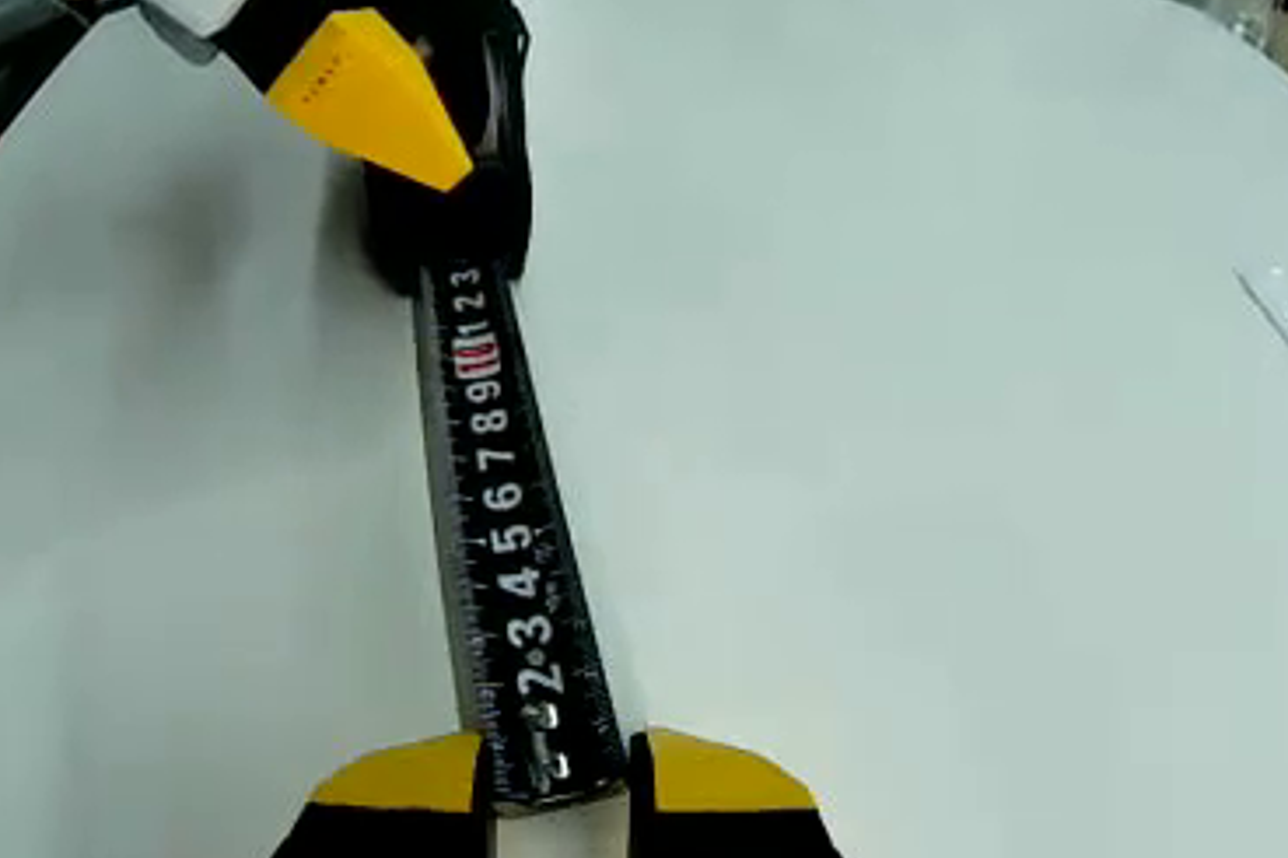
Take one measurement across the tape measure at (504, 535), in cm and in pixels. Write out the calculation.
Real size ≈ 2.5 cm
Opposite edges: (442, 551), (564, 520)
Size in pixels = √((564 − 442)² + (551 − 520)²) = 126 px
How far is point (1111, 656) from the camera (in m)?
0.129
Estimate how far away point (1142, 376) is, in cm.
18.4
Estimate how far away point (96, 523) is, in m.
0.157
